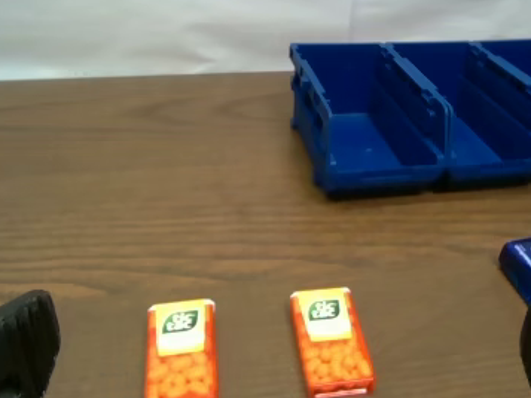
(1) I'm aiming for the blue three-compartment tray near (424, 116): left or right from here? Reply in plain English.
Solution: With respect to the fingers, the blue three-compartment tray is located on the right.
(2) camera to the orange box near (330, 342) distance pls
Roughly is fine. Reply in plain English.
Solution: The camera is separated from the orange box near (330, 342) by 27 cm.
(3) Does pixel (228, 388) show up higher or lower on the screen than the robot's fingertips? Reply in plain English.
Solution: In the camera image, pixel (228, 388) appears lower than the robot's fingertips.
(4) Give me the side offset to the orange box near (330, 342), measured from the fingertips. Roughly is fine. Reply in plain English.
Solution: The TCP must translate sideways to align with the orange box near (330, 342), by 2 cm to the right.
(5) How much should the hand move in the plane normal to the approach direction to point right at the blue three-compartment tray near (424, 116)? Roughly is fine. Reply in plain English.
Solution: The in-plane displacement from the gripper axis to the blue three-compartment tray near (424, 116) amounts to 10 cm to the right and 8 cm down.
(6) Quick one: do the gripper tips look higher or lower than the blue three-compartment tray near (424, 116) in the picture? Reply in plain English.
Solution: The gripper tips are lower in the picture.
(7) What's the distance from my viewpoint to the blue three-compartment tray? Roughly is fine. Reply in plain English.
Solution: Relative to the camera, the blue three-compartment tray sits at a depth of 40 cm.
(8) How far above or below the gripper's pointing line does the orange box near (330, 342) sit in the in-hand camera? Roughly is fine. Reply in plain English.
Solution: Relative to where the jaws point in the wrist view, the orange box near (330, 342) is 15 cm down.
